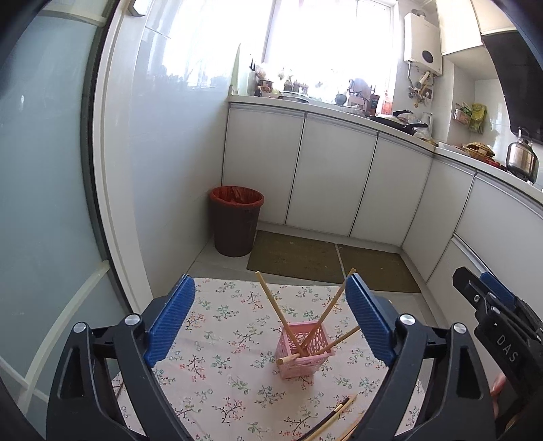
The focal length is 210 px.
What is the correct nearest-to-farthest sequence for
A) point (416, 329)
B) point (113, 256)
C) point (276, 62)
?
point (416, 329) → point (113, 256) → point (276, 62)

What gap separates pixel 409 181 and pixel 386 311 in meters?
1.228

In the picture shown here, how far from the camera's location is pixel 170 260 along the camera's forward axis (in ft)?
2.324

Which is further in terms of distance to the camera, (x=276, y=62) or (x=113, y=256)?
(x=276, y=62)

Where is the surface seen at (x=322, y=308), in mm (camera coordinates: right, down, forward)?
(125, 213, 478)

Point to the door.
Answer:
(44, 190)

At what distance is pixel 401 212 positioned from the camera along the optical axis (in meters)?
1.104

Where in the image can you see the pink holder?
(303, 349)

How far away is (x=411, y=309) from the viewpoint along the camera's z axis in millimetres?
818

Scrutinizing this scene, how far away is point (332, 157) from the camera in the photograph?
1022 mm

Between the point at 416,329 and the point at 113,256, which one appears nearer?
the point at 416,329

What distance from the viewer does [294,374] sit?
1.000ft

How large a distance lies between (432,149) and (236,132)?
1.119m

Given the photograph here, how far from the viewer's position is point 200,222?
3.151ft

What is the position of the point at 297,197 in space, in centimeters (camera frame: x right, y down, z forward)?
(14.4, -13.5, 114.6)

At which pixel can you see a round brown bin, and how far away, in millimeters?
(235, 221), 928 millimeters

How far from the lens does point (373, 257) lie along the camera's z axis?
3.905 ft

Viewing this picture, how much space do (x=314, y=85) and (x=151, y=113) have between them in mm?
1381

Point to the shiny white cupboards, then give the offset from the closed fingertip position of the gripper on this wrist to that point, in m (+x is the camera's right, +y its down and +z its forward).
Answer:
[336, 180], offset (0.347, -0.258, 0.942)

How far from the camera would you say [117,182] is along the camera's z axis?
0.249 m

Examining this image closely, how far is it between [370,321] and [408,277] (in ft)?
4.167
